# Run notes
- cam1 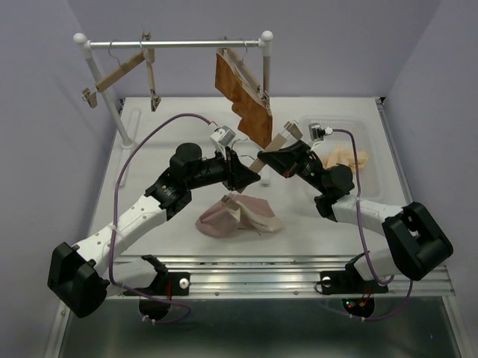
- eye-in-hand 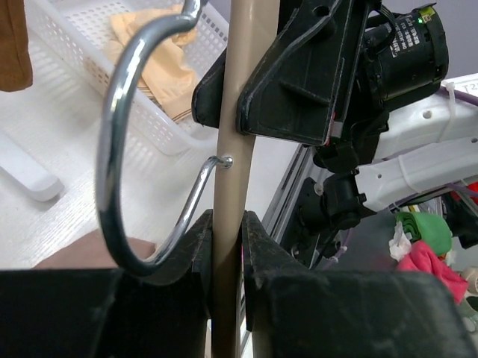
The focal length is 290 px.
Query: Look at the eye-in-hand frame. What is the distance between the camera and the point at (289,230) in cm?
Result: 53.6
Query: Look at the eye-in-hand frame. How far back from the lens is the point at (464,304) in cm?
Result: 66.1
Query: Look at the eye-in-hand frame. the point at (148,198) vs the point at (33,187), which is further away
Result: point at (148,198)
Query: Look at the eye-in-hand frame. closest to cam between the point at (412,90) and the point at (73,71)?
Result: point at (412,90)
